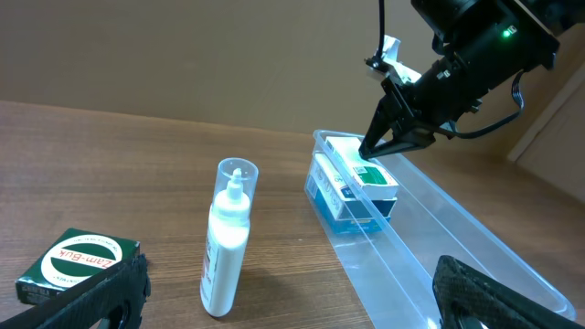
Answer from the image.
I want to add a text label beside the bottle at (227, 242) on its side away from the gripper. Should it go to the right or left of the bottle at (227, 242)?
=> left
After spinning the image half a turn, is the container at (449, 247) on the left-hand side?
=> yes
